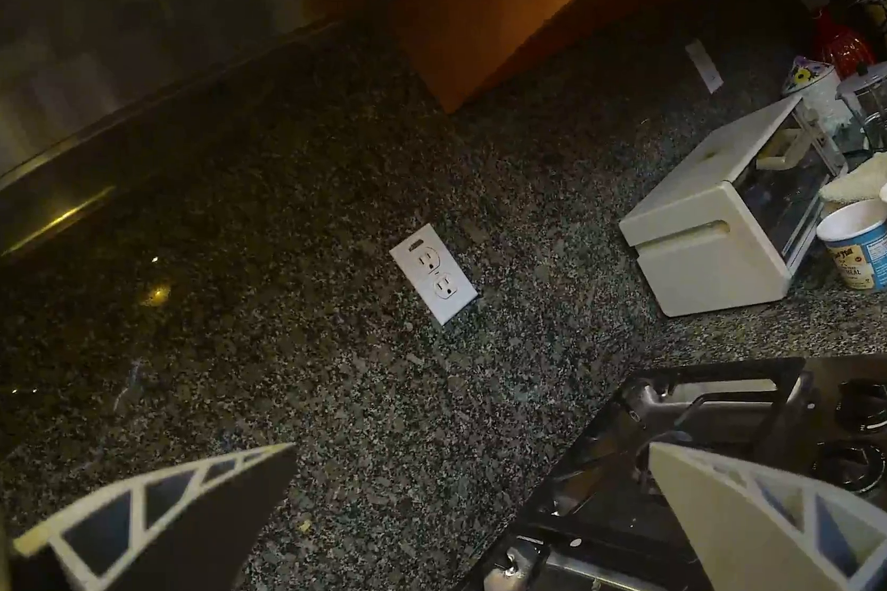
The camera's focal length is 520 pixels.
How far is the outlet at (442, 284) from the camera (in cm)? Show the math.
Physical size ≈ 11.2 cm
Opposite edges: (409, 237), (460, 310)
Size in pixels = sqrt((460 - 409)^2 + (310 - 237)^2) = 89 px
Distance = focal length * physical size / size in pixels = 520 * 11.2 / 89 = 65.4 cm
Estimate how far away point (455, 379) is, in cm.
64.6
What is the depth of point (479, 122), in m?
0.714
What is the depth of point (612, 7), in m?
0.633
